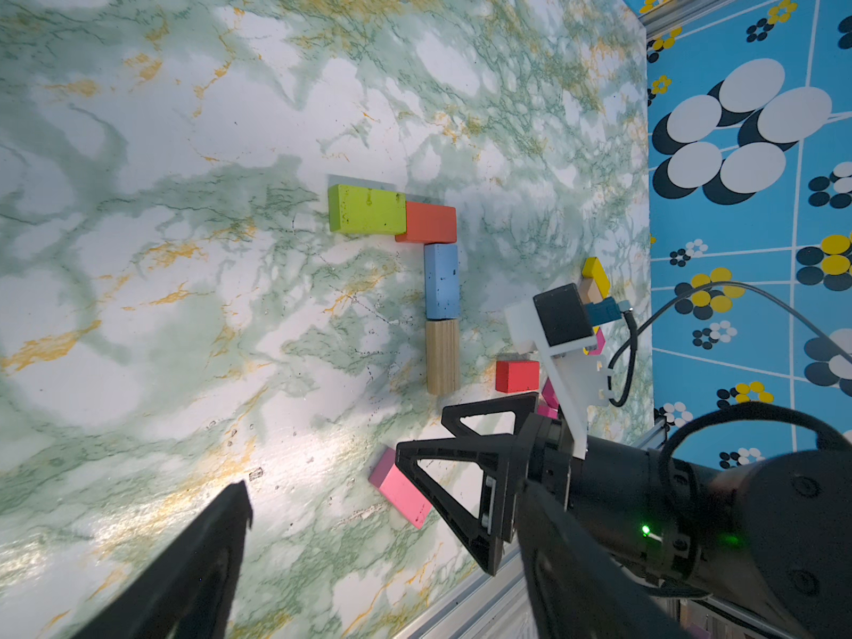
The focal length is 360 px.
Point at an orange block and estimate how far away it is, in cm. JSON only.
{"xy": [431, 222], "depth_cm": 29.9}
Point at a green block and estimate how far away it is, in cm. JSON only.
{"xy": [367, 211], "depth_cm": 25.9}
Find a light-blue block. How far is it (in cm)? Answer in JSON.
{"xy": [439, 254], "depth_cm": 30.5}
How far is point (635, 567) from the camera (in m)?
0.194
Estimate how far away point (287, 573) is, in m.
0.238
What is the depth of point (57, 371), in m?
0.169
